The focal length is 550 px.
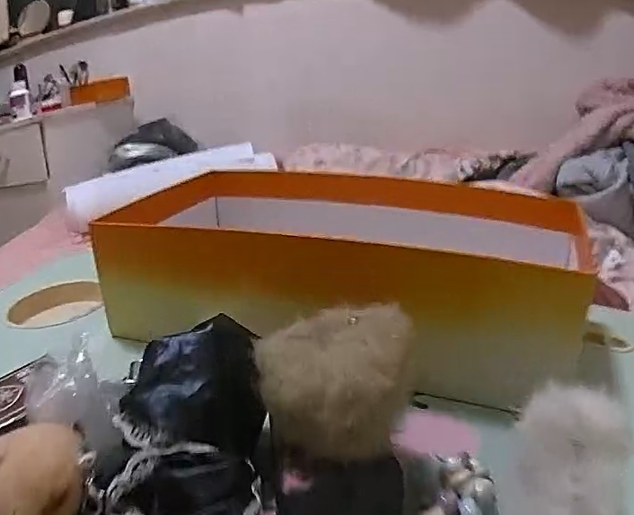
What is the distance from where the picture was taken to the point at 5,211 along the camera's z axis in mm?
1491

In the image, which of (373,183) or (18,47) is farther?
(18,47)

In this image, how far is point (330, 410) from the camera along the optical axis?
0.143 metres

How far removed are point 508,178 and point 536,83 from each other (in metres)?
0.404

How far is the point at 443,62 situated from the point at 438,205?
1.182 metres

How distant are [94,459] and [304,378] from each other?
7.2 cm

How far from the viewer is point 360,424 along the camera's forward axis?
145 millimetres

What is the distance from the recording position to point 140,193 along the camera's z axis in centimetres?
125.2

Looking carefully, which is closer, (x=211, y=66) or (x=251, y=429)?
(x=251, y=429)

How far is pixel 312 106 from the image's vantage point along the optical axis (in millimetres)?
1527

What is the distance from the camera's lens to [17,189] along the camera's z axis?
4.763ft

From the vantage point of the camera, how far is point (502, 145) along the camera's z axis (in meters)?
1.377

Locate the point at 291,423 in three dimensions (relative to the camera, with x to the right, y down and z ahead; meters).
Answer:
(-0.007, 0.045, 0.148)

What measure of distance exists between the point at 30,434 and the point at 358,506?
10.4cm

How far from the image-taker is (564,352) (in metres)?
0.199

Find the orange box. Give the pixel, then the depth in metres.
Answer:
(346, 292), 0.225 metres

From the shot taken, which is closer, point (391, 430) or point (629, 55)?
point (391, 430)

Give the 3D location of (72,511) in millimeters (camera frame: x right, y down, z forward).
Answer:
(-72, 70, 137)
